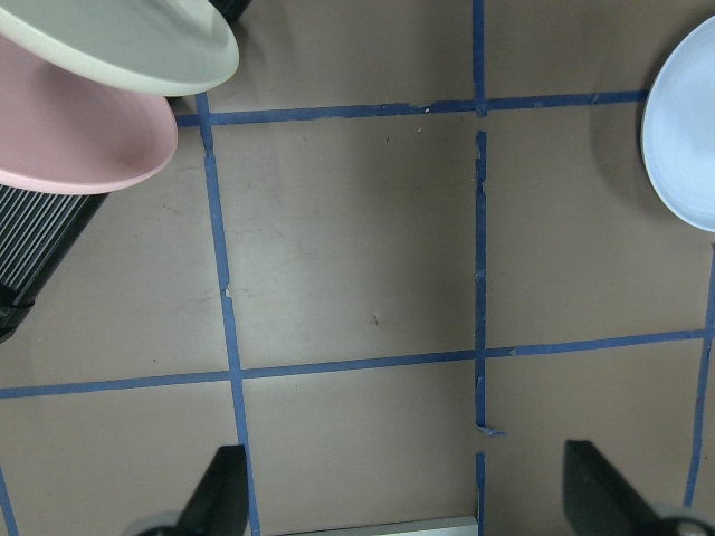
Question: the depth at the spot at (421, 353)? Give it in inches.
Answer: Approximately 20.1 in.

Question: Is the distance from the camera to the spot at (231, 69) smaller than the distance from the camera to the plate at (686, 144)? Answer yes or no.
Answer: yes

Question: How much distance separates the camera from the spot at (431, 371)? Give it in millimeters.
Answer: Depth: 517 mm.

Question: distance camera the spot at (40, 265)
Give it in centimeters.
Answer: It's roughly 44.1 cm from the lens.

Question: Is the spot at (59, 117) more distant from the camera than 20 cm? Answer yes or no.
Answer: yes

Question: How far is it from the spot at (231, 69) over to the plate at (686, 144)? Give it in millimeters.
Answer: I get 410 mm.

